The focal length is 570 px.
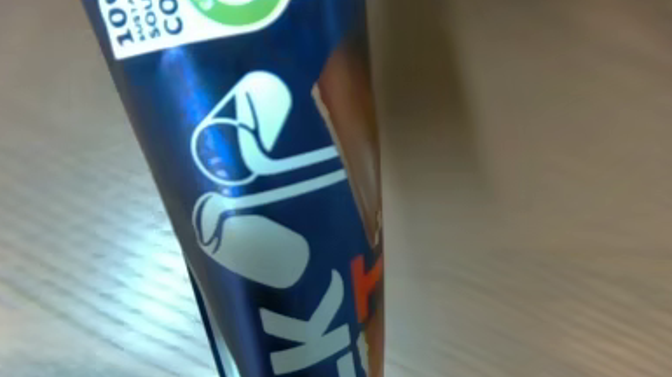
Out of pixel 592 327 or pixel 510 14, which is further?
pixel 592 327

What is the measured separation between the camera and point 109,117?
0.196 meters

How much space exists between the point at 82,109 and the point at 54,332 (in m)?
0.087

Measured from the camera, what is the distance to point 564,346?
21.5 cm

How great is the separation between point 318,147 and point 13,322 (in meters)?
0.206

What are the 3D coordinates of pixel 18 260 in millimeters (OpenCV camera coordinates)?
(-119, 27, 207)

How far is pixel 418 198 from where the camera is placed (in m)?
0.203

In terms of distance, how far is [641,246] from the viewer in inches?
8.16

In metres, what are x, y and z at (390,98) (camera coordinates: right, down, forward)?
(0.018, -0.030, 0.196)

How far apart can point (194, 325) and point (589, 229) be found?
0.151 metres

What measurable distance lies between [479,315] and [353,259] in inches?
6.49

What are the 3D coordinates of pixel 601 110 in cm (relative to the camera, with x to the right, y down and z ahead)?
(9.0, -2.6, 19.7)

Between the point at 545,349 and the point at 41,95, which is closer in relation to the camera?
the point at 41,95

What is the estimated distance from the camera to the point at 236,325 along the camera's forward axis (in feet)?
0.198

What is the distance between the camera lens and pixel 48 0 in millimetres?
189

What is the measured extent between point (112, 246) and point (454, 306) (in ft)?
0.424

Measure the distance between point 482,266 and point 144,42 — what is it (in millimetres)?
177

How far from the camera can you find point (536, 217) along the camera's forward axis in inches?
8.06

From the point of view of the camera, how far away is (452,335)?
0.701 feet

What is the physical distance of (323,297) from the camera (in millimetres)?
60
